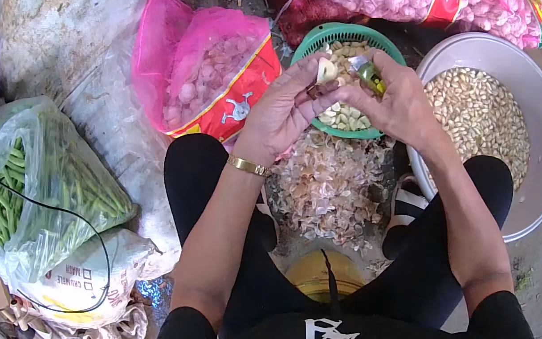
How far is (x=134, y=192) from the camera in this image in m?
0.538

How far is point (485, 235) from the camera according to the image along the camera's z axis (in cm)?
24.9

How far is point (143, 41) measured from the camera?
1.561ft

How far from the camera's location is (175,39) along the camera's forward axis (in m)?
0.520

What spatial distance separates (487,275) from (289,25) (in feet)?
2.550

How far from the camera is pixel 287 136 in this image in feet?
1.089

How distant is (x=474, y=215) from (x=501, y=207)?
4.01 inches

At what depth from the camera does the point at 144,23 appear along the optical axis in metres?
0.467

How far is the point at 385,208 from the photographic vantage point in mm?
751

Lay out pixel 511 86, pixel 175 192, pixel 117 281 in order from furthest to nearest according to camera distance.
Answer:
pixel 511 86
pixel 117 281
pixel 175 192

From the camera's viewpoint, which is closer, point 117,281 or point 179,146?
point 179,146

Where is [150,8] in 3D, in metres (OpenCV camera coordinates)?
(-0.268, -0.337, 0.468)

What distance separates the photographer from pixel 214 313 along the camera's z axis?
1.011 ft

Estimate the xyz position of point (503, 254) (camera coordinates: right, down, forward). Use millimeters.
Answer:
(286, 106, 241)

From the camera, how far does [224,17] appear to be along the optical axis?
531mm

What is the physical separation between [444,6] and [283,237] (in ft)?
2.653

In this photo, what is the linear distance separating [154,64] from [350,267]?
0.711 metres

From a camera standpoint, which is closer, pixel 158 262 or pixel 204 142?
pixel 204 142

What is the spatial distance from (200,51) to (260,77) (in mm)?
161

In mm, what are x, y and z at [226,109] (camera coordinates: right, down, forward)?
(-91, -119, 537)

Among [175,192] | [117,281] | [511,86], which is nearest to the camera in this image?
[175,192]

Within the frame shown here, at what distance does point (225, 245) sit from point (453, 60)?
817 millimetres

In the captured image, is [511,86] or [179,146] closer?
[179,146]
